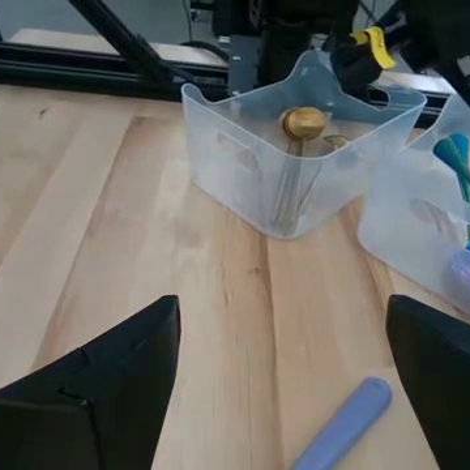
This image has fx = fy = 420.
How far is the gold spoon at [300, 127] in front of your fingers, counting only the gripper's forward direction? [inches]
13.6 in
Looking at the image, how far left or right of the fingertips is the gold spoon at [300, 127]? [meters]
0.040 m to the right
